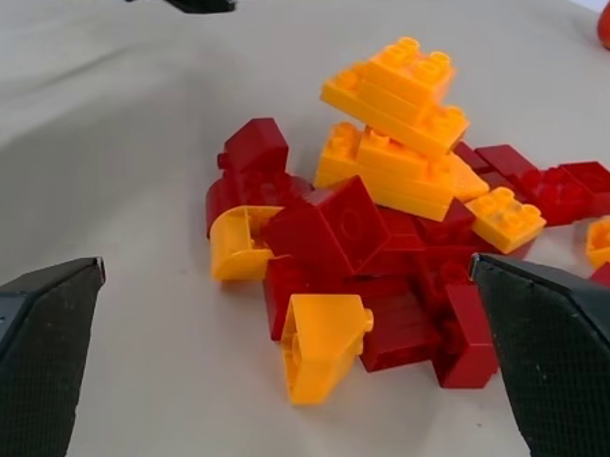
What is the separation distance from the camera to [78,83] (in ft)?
1.168

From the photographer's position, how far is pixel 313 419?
204 millimetres

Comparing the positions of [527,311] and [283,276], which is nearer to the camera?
[527,311]

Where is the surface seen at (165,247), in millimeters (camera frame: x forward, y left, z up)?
(259, 68, -9)

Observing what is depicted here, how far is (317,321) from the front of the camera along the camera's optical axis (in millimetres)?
201

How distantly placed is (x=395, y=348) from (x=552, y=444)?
141 millimetres

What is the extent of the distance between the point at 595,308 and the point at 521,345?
1.6 cm

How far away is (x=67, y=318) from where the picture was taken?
82 millimetres

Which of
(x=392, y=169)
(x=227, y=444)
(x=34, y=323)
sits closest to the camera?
(x=34, y=323)

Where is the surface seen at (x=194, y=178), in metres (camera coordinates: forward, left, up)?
(0.301, 0.062, 0.028)

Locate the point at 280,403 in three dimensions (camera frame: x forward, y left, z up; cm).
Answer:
(20.7, 1.0, -6.8)

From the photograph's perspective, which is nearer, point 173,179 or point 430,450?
point 430,450

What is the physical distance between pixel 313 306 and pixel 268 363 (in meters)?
0.034

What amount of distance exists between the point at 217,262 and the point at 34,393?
0.547 feet

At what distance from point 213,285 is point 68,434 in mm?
167

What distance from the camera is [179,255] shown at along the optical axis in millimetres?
257

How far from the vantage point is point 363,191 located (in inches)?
8.70

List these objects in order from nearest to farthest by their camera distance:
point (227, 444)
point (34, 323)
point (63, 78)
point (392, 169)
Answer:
point (34, 323), point (227, 444), point (392, 169), point (63, 78)

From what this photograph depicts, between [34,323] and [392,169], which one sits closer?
[34,323]

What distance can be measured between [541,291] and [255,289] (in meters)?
0.176

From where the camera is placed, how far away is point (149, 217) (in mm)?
272

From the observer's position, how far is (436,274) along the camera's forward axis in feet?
0.803

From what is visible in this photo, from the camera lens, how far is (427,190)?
0.251 m
